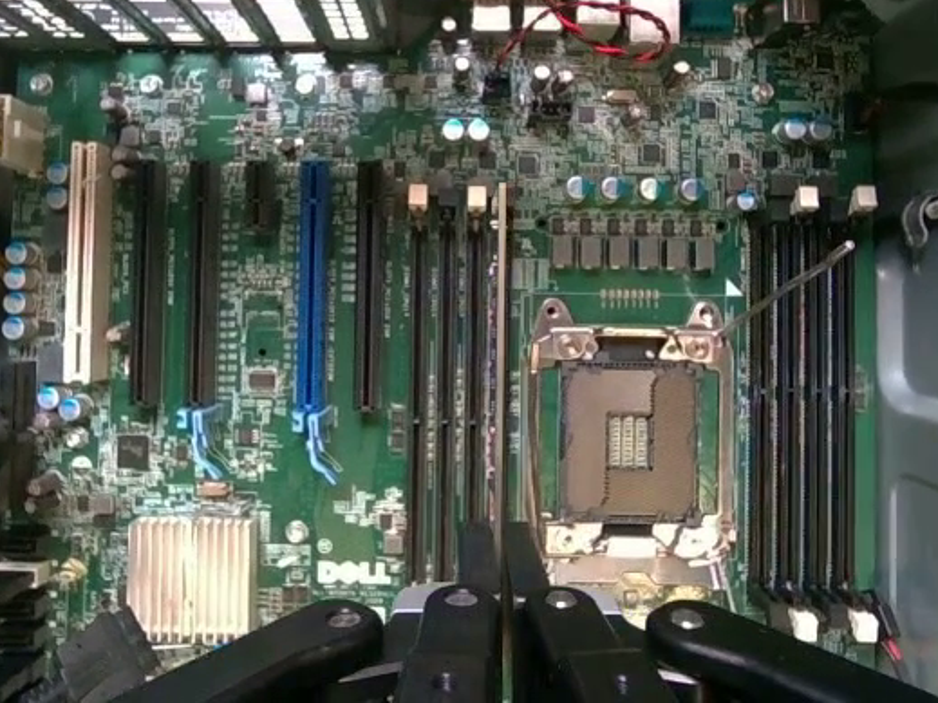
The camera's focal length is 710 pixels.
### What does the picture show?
A black gripper holds a thin, upright board over a green computer motherboard with empty expansion slots and an open CPU socket.

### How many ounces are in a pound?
16 ounces

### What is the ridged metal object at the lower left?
It is a silver finned heatsink.

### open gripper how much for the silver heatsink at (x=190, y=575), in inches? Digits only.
1.8

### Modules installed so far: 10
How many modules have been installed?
10 modules

